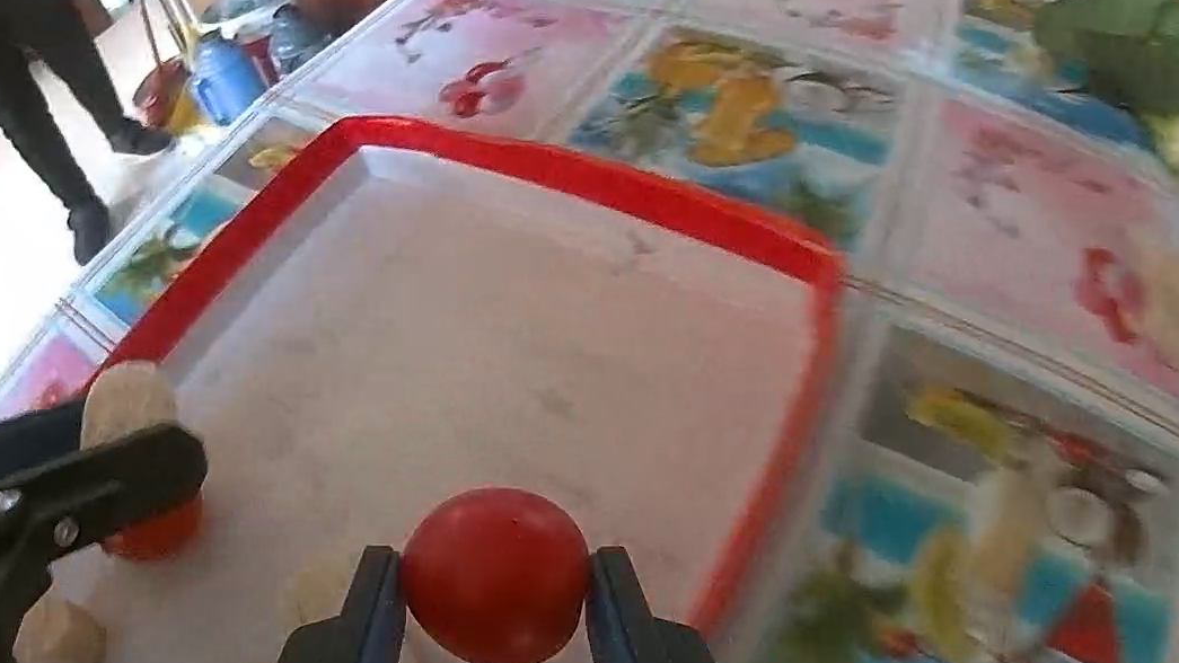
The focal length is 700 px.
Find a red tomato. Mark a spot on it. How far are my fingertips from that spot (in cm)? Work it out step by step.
Where the fingertips would meet: pixel (492, 577), depth ~ 12.9 cm
Red tomato: pixel (495, 572), depth ~ 10.6 cm
Forward = object depth - fingertip depth = 10.6 - 12.9 = -2.3 cm
Right of the fingertips ~ 0.0 cm
Down from the fingertips ~ -0.7 cm
Straight-line distance = sqrt(forward**2 + right**2 + down**2) = sqrt((-2.3)**2 + 0.0**2 + (-0.7)**2) = 2.4 cm
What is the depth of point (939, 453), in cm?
16.7
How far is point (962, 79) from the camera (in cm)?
25.2
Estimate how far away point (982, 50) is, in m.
0.264
